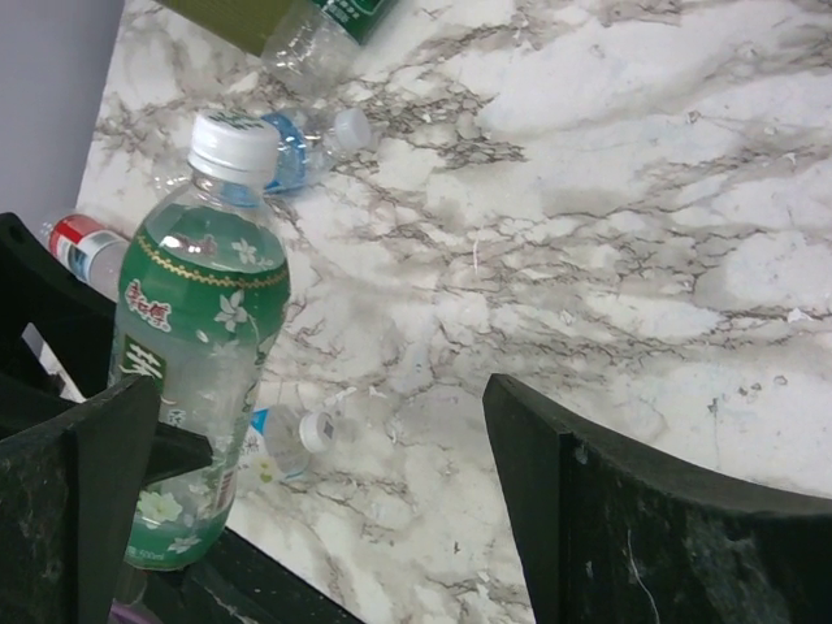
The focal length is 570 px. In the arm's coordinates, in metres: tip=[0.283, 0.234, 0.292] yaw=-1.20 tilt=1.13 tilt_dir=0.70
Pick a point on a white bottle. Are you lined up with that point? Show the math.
White bottle: pixel (287, 438)
Spot straight below the gripper: (563, 392)
Offset right in the image ≈ -0.199 m
Offset up in the image ≈ -0.033 m
Image right, in the arm's axes = (cos(yaw), sin(yaw)) = (cos(-1.20), sin(-1.20)) = (0.362, -0.932)
Image up, in the arm's axes = (-sin(yaw), cos(yaw)) = (0.932, 0.362)
Move = offset right × image right + offset up × image up = -0.199 × (0.362, -0.932) + (-0.033) × (0.932, 0.362) = (-0.103, 0.174) m
Goal = tip + move = (0.283, 0.234) + (-0.103, 0.174) = (0.180, 0.408) m
Distance to move = √((-0.103)² + 0.174²) = 0.202 m
Lined up (within 0.02 m)? 0.202 ≥ 0.02, so no
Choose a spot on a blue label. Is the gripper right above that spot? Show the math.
Blue label: pixel (287, 182)
Spot straight below the gripper: (563, 392)
Offset right in the image ≈ -0.207 m
Offset up in the image ≈ 0.181 m
Image right, in the arm's axes = (cos(yaw), sin(yaw)) = (cos(-1.20), sin(-1.20)) = (0.362, -0.932)
Image up, in the arm's axes = (-sin(yaw), cos(yaw)) = (0.932, 0.362)
Move = offset right × image right + offset up × image up = -0.207 × (0.362, -0.932) + 0.181 × (0.932, 0.362) = (0.094, 0.258) m
Goal = tip + move = (0.283, 0.234) + (0.094, 0.258) = (0.377, 0.492) m
Distance to move = √(0.094² + 0.258²) = 0.275 m
Lined up (within 0.02 m)? 0.275 ≥ 0.02, so no
